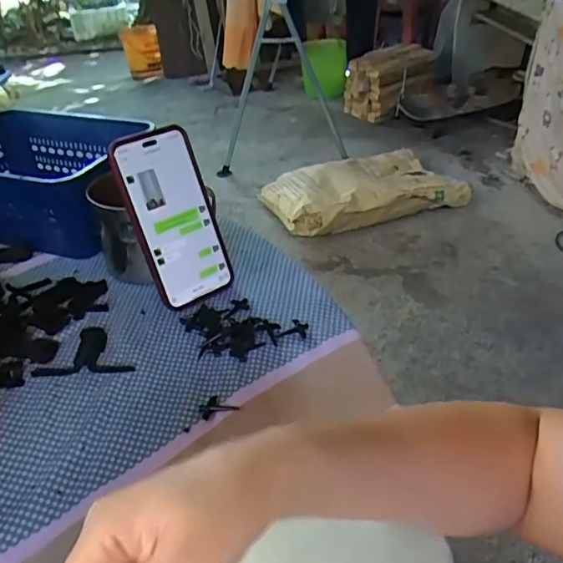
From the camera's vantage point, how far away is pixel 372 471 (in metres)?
0.293

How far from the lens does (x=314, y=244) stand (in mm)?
2142

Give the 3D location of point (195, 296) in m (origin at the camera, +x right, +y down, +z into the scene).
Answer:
(-0.083, 0.015, 0.531)

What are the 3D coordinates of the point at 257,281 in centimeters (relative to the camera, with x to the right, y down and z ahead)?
(-2.4, 0.0, 55.8)

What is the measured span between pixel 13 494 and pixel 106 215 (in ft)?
0.874

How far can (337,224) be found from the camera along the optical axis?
7.015 feet

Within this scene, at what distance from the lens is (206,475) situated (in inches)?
9.40

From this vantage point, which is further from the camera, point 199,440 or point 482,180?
point 482,180

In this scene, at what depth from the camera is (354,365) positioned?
46.2 centimetres

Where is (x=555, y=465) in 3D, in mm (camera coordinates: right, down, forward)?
(153, 103, 310)

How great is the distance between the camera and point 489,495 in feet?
1.035

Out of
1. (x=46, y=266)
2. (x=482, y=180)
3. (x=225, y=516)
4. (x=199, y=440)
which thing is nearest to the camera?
(x=225, y=516)

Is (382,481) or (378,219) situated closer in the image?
(382,481)

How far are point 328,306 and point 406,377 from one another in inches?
42.99

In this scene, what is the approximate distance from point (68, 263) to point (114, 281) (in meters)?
0.080

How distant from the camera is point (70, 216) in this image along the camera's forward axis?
0.610 metres

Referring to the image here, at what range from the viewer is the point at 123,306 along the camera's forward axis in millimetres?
531

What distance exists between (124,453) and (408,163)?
101.95 inches

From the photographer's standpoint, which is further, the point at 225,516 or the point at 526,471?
the point at 526,471

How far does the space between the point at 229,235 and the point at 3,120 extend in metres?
0.383

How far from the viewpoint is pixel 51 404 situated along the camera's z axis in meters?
0.435

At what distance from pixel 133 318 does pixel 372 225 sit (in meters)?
1.785

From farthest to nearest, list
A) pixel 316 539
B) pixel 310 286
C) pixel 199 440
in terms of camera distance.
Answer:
pixel 310 286, pixel 199 440, pixel 316 539
